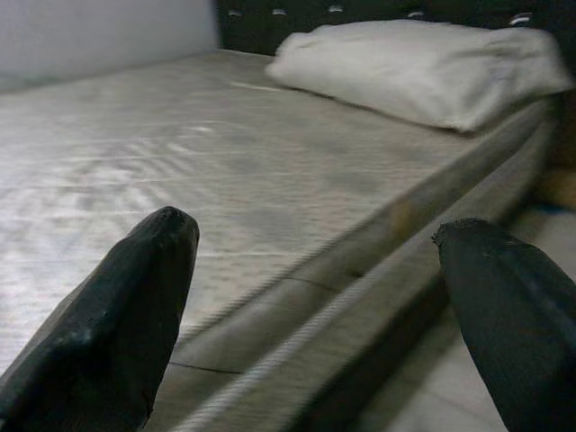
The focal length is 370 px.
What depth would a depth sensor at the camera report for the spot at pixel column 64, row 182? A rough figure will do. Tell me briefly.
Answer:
About 62cm.
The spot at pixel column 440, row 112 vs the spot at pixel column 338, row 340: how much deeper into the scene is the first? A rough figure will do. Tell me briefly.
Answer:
About 21cm further away.
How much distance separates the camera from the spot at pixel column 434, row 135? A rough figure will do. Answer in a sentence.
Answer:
The camera is 71cm from the spot at pixel column 434, row 135.
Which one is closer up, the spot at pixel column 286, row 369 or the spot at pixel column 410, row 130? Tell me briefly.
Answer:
The spot at pixel column 286, row 369, I think.
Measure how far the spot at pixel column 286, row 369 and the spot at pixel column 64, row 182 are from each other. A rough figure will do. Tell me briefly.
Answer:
49cm or so.
